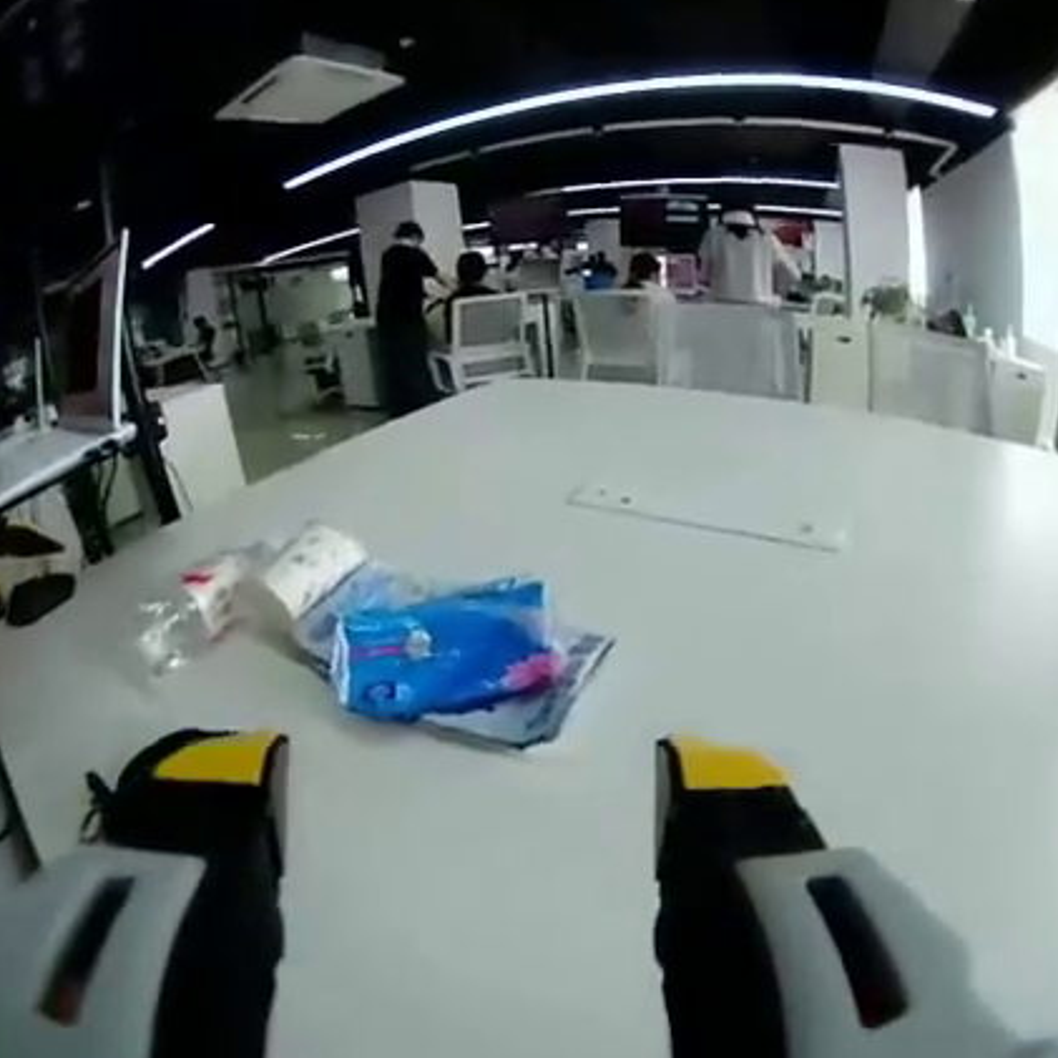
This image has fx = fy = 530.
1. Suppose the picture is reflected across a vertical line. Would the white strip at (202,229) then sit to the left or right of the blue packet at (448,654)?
Right
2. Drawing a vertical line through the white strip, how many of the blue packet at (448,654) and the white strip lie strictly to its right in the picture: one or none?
One
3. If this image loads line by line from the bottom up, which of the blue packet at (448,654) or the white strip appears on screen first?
The blue packet
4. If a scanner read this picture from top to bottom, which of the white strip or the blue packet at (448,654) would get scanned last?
The blue packet
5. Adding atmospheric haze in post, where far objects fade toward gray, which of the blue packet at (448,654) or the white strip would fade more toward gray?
The white strip
